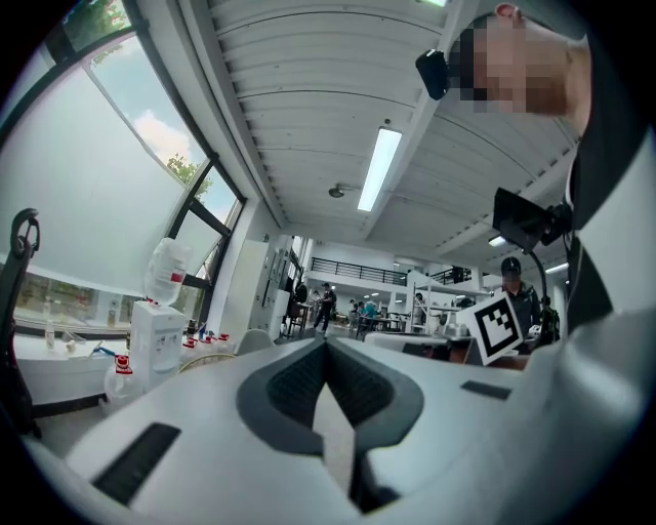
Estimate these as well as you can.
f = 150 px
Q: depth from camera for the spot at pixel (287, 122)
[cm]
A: 131.9 centimetres
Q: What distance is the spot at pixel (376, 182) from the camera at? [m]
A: 1.564 metres
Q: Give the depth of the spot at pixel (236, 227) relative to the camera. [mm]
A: 2181 millimetres
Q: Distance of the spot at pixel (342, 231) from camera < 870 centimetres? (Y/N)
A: Y
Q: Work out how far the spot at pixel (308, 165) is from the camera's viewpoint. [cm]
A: 191.1 centimetres
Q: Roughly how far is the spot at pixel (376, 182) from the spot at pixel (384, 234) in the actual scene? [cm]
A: 192.6 centimetres
